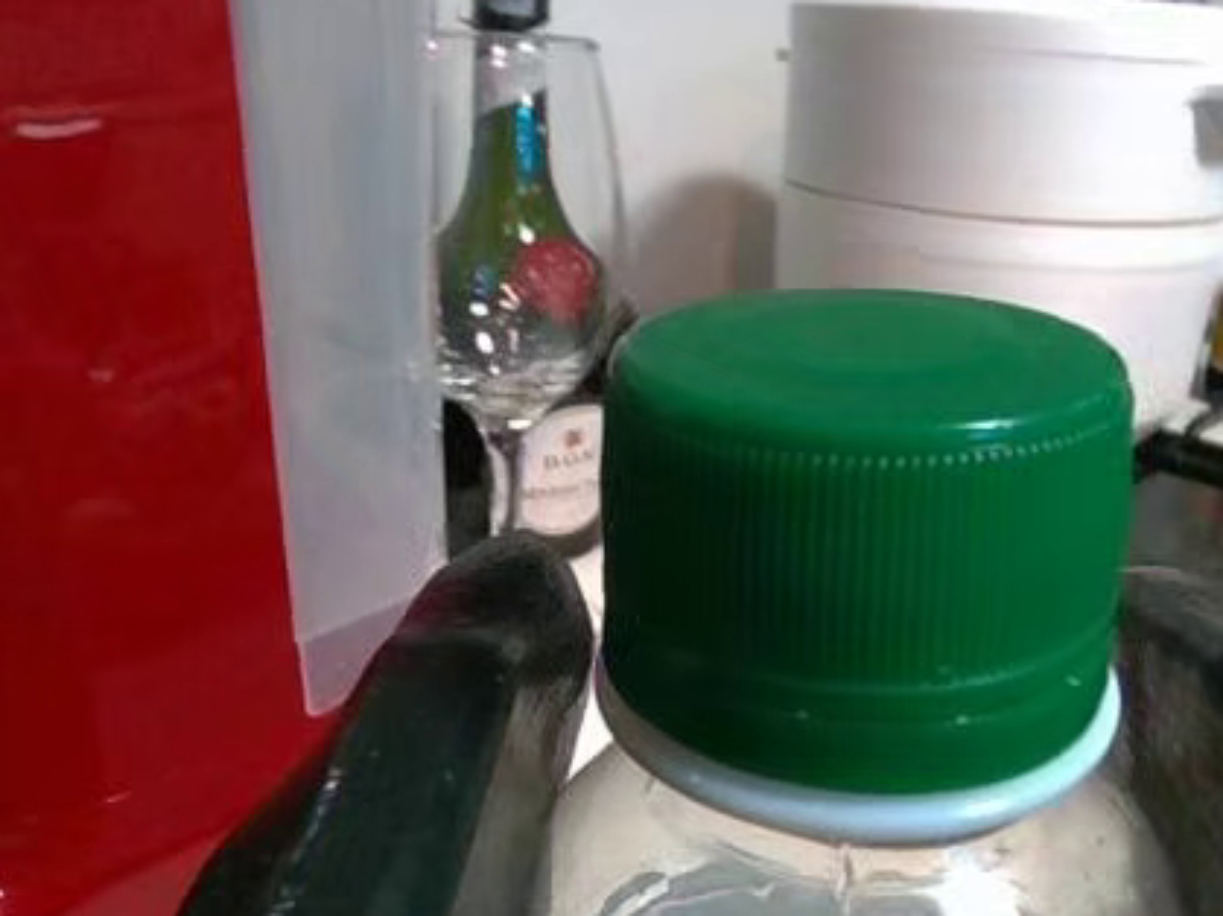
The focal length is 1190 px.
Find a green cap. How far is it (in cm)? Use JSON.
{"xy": [862, 532], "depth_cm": 6.0}
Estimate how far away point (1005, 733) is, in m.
0.066
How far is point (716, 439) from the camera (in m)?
0.062
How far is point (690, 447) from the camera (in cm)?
6.3
